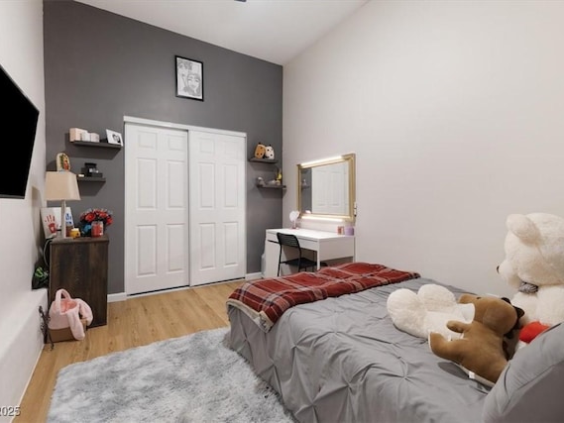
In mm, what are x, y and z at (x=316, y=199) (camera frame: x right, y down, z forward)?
(440, -152, 3636)

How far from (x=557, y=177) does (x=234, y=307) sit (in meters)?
2.18

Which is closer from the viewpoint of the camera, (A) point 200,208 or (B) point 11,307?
(B) point 11,307

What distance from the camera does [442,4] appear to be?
223 centimetres

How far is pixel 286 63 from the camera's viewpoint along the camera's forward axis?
416cm

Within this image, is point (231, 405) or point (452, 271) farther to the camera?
point (452, 271)

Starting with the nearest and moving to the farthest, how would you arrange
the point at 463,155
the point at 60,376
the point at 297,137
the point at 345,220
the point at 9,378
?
the point at 9,378 → the point at 60,376 → the point at 463,155 → the point at 345,220 → the point at 297,137

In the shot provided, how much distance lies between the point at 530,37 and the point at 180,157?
3.30 meters

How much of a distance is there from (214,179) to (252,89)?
1396mm

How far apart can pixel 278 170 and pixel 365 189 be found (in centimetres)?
160

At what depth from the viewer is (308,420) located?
4.44 ft

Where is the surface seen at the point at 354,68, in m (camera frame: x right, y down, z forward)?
(0.77, -1.52, 3.04)

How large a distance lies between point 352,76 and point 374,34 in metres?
0.42

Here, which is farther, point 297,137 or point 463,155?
point 297,137

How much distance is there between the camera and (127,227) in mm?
3191

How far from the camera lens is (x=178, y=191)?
138 inches

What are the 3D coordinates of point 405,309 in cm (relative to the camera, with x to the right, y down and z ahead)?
(62, 49, 143)

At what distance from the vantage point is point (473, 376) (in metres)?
1.03

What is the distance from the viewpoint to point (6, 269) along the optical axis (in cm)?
169

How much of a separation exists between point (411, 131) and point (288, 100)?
2164 millimetres

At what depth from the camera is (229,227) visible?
3846 mm

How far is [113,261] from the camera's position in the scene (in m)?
3.14

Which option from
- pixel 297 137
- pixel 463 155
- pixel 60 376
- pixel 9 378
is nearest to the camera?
pixel 9 378
